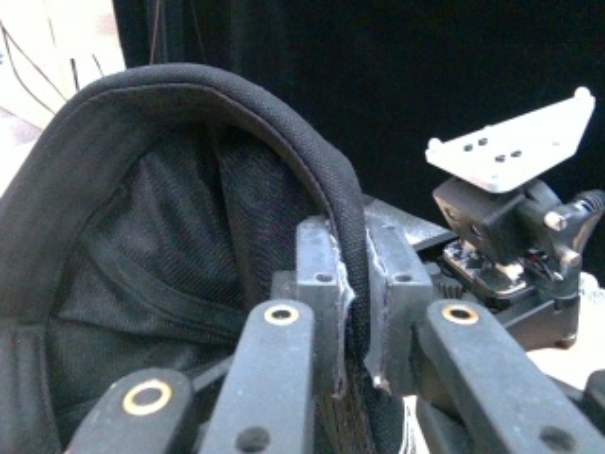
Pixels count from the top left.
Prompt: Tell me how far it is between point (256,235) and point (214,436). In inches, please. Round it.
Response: A straight line from point (256,235) to point (214,436) would be 5 inches long.

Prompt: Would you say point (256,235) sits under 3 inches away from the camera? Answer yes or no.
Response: no

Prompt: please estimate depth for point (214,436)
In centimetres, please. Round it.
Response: Relative to the camera, point (214,436) sits at a depth of 5 centimetres.

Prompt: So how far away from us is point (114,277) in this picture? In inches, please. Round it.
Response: Relative to the camera, point (114,277) sits at a depth of 7 inches.

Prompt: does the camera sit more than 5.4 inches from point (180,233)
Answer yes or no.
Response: yes

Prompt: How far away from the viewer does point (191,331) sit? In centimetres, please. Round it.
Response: From the lens, point (191,331) is about 20 centimetres away.

